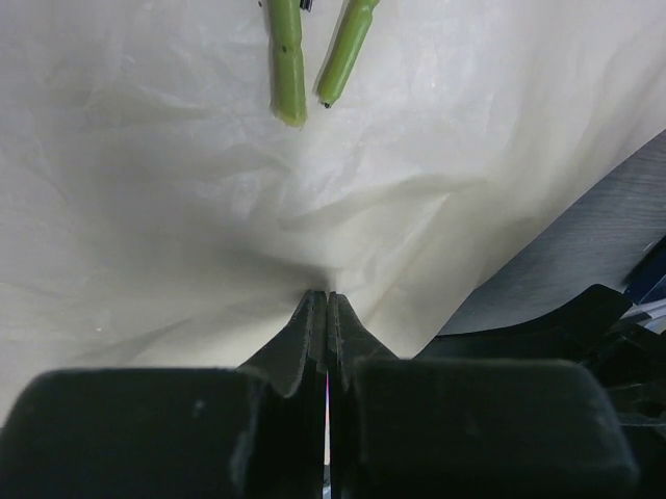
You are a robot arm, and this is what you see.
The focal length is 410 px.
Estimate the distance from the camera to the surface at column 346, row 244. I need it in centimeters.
Estimated at 13.8 cm.
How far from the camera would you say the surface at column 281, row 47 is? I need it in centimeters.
Roughly 8.9 cm.
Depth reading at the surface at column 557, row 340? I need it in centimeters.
I'd say 20.0 cm.
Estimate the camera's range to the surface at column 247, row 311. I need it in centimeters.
Looks like 13.7 cm.
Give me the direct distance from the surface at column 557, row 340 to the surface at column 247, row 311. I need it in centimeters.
It's about 15.5 cm.
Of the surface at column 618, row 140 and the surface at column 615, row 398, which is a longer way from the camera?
The surface at column 618, row 140.
